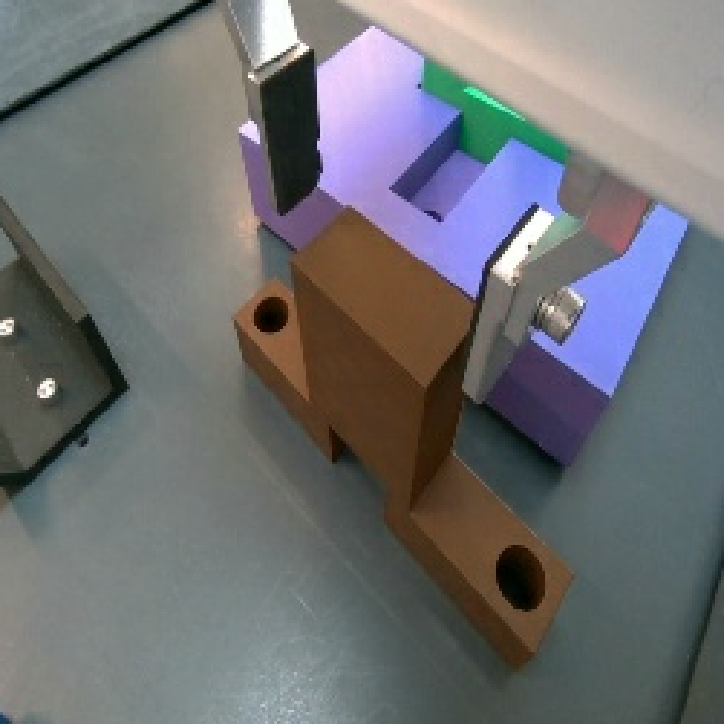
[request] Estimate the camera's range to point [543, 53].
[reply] roughly 66 millimeters
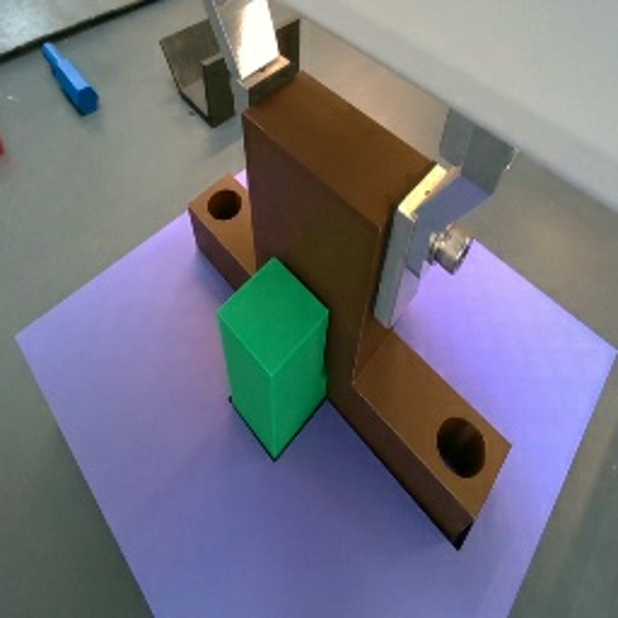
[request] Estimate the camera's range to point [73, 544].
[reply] roughly 201 millimeters
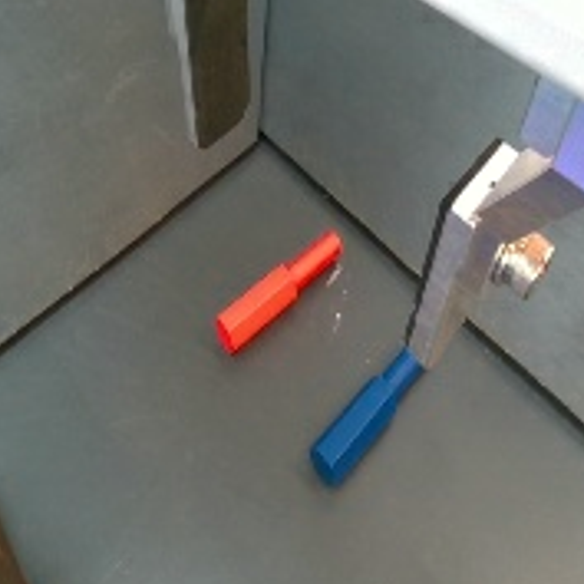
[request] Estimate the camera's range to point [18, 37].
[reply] roughly 334 millimeters
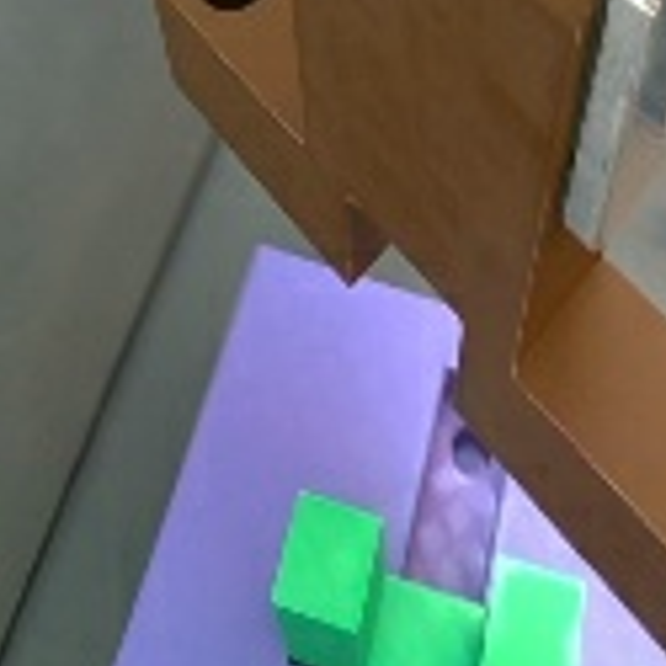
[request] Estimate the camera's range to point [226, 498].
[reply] roughly 358 millimeters
